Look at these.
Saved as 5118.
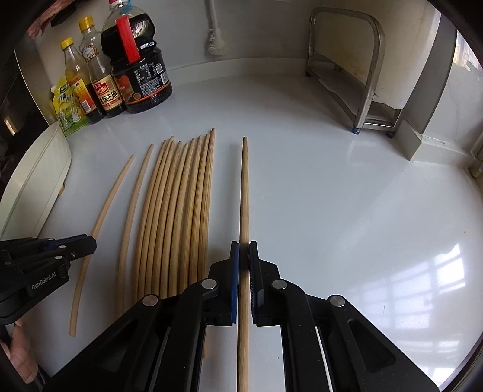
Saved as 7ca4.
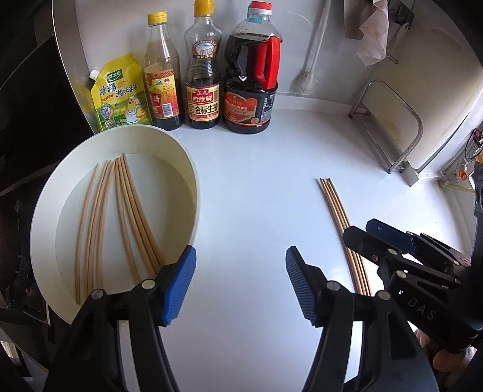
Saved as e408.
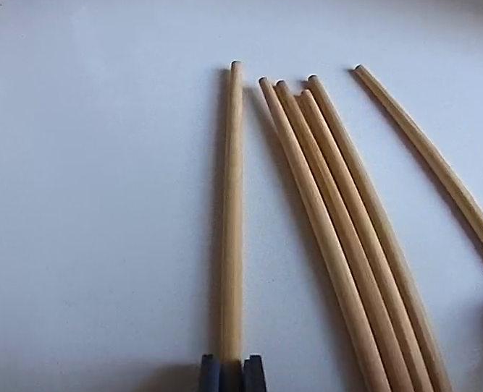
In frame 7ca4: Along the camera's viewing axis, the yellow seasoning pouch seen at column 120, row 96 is 27.6 cm out.
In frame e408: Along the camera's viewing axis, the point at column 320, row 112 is 17.2 cm out.
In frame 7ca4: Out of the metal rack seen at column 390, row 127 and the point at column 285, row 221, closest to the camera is the point at column 285, row 221.
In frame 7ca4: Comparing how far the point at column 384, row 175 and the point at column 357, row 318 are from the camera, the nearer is the point at column 357, row 318.
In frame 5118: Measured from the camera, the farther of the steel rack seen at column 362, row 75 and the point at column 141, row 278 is the steel rack seen at column 362, row 75.
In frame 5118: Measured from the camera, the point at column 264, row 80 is 30.1 cm away.
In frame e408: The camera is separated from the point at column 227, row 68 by 18.6 cm.
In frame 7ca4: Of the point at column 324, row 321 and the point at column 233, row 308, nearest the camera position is the point at column 324, row 321.
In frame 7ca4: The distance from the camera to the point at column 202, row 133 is 34.6 cm.
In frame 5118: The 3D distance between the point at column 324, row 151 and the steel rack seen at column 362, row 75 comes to 12.5 cm.
